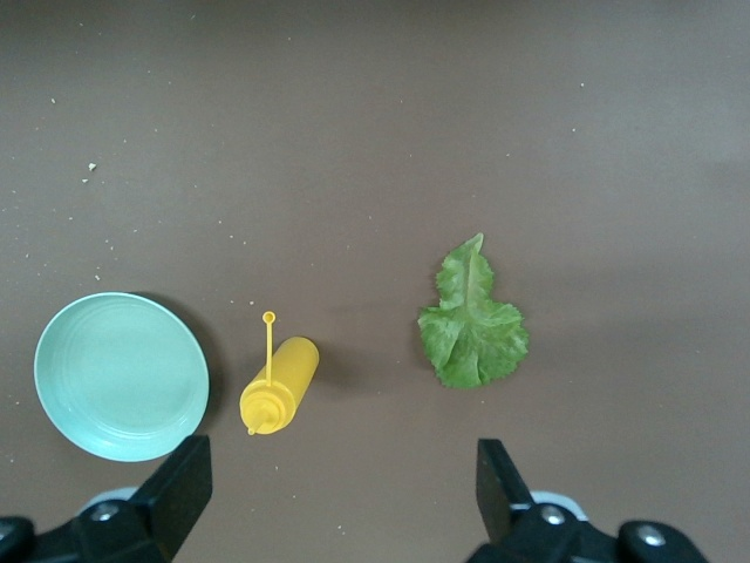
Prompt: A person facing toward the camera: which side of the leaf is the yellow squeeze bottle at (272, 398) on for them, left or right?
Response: Right.

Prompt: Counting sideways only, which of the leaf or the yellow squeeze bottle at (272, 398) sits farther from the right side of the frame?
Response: The yellow squeeze bottle.

